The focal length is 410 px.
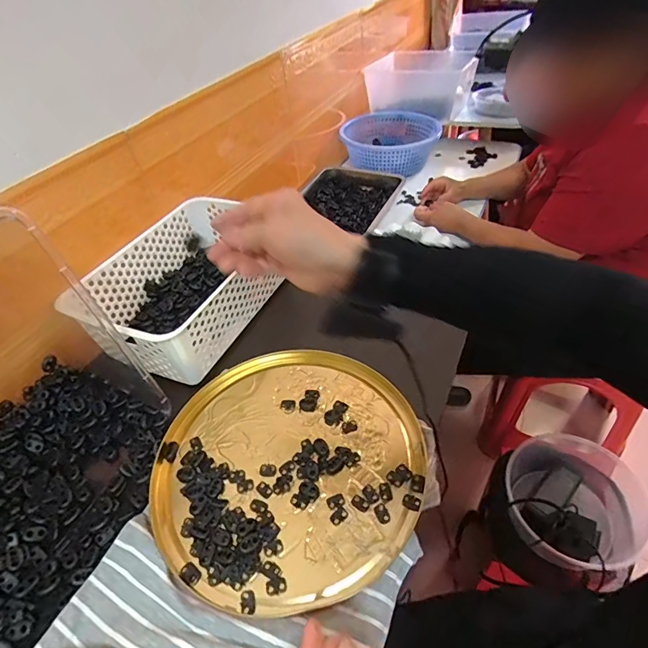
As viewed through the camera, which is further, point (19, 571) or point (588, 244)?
point (588, 244)

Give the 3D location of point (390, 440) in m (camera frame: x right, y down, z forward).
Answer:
(0.076, 0.132, 0.471)

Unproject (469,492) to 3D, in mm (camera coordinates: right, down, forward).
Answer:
(413, 479, 1176)

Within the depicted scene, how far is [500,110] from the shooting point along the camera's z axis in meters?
1.24

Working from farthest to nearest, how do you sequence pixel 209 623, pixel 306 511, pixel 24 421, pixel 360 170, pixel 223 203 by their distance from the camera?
pixel 360 170 > pixel 223 203 > pixel 24 421 > pixel 306 511 > pixel 209 623

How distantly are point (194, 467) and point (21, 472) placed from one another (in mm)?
186

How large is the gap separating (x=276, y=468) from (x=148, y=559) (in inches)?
5.78

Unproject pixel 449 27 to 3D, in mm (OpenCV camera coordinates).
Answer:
(541, -1278, 1783)

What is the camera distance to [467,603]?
50.2 cm

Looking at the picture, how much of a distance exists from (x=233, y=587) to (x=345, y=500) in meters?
0.13

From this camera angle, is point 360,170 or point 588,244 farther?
point 360,170

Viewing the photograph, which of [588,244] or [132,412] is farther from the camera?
[588,244]

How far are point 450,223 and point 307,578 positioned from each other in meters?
0.76

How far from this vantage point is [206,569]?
1.294 ft

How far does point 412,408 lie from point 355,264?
0.23 m

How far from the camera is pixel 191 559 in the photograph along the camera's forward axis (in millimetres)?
402

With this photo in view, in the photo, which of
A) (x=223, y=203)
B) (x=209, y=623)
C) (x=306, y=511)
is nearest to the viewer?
(x=209, y=623)

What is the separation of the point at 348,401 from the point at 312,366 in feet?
0.24

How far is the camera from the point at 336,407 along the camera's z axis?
0.51 metres

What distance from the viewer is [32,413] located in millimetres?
500

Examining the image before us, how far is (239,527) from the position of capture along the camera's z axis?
0.41 metres

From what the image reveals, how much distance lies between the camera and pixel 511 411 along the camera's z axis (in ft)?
3.63

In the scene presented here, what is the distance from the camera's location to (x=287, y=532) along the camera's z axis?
1.348 ft
